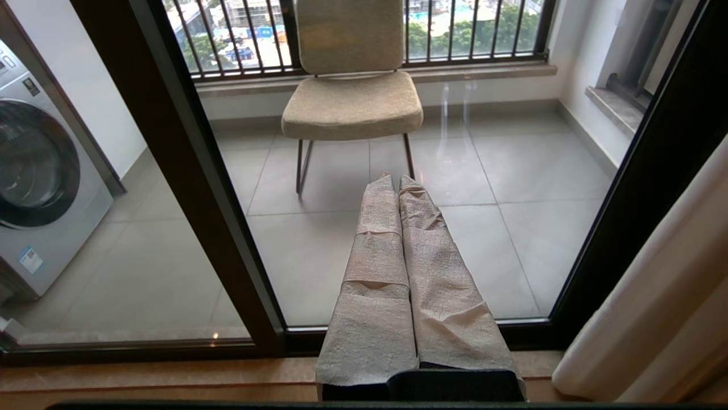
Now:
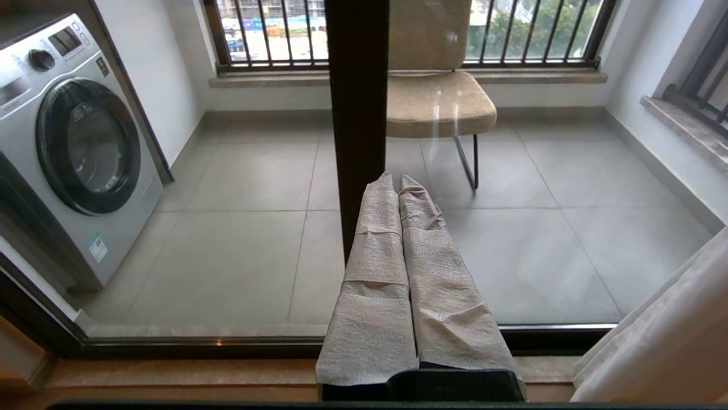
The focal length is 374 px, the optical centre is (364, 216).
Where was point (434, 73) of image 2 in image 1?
[378, 74]
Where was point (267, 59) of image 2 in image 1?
[218, 69]
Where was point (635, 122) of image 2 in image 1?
[583, 113]
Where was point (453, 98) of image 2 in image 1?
[383, 99]
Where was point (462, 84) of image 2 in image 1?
[396, 84]
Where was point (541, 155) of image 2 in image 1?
[488, 152]
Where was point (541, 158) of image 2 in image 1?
[489, 154]
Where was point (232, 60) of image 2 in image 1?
[185, 71]
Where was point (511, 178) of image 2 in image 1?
[455, 176]
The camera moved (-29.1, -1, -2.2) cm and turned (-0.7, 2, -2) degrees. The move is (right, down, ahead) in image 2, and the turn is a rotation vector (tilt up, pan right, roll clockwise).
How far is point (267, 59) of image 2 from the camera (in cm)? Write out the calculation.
Match in image 1: (218, 69)
Lens distortion: small
Corrected for the turn = (218, 69) rotated by (0.7, -2, 2) degrees = (207, 56)
Disparity in x = 207 − 267 = -60 px
Pixels from centre = 207 − 364 = -157 px
Depth = (focal length × move right − pixels from centre × move ahead) / disparity = (374 × (-29.1) − (-157) × (-2.2)) / (-60) = (-10883.4 − 345.4) / (-60) = -11228.8 / (-60) = 187.1 cm
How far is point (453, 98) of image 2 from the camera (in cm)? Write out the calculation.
Match in image 1: (383, 99)
Lens distortion: small
Corrected for the turn = (383, 99) rotated by (0.7, -2, 2) degrees = (374, 95)
Disparity in x = 374 − 453 = -79 px
Pixels from centre = 374 − 364 = 10 px
Depth = (focal length × move right − pixels from centre × move ahead) / disparity = (374 × (-29.1) − 10 × (-2.2)) / (-79) = (-10883.4 − (-22)) / (-79) = -10861.4 / (-79) = 137.5 cm
